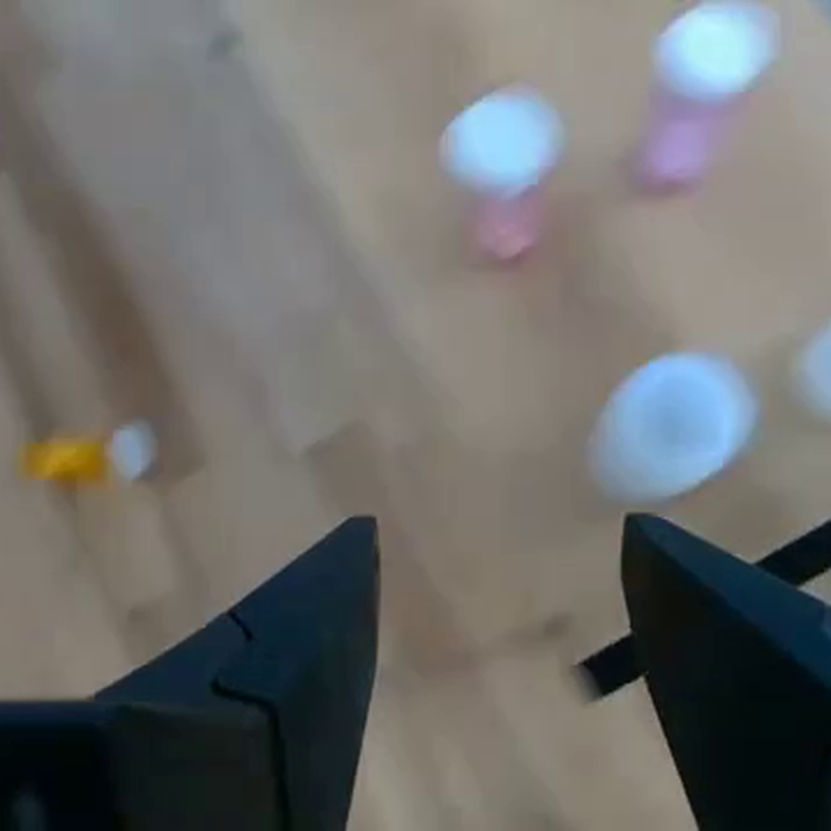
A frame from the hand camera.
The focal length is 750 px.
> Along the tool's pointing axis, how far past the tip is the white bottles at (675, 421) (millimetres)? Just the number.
70
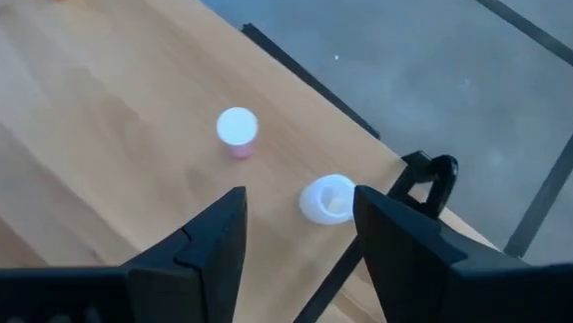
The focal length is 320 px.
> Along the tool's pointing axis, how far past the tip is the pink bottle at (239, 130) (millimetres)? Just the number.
106
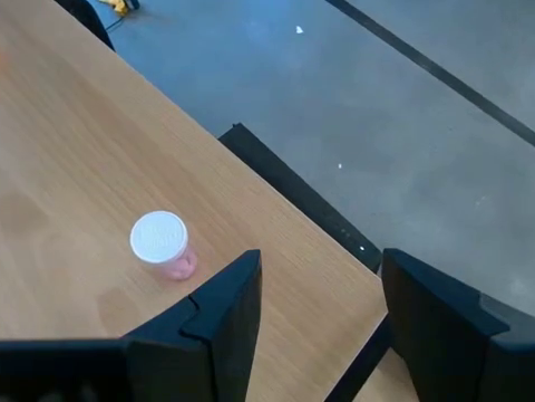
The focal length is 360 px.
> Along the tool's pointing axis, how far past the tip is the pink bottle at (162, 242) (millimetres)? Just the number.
57
